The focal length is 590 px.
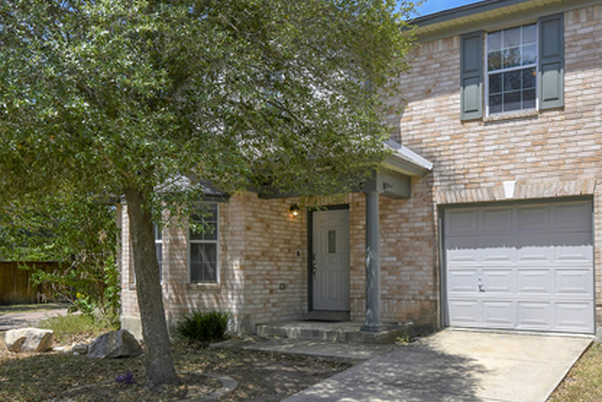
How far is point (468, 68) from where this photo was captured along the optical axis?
11082mm

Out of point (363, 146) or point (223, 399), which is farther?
point (363, 146)

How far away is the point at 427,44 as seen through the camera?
1160 cm

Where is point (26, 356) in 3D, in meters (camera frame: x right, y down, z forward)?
(-4.67, 2.65, 9.89)

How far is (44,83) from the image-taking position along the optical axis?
5084 mm

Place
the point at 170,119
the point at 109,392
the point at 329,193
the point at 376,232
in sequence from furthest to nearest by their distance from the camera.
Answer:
the point at 376,232 → the point at 329,193 → the point at 109,392 → the point at 170,119

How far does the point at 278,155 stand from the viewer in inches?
293

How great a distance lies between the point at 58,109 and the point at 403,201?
25.0 feet

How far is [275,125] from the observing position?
7.27 meters

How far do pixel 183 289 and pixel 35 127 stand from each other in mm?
6583

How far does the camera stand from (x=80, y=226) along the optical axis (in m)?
13.1

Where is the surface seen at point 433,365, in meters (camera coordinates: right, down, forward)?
(1.82, 2.26, 8.06)

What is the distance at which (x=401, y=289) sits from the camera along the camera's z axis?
37.3ft

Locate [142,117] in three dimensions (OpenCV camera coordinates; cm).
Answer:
(-141, -73, 528)

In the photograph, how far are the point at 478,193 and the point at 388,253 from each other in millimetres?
2048

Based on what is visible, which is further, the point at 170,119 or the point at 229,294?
the point at 229,294

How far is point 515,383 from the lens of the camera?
274 inches

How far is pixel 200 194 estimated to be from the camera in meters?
5.70

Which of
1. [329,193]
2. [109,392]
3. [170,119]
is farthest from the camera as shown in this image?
[329,193]

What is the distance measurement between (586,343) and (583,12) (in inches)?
217

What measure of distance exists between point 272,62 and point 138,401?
420 centimetres

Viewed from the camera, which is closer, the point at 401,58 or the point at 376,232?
the point at 401,58

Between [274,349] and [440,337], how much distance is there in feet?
9.68
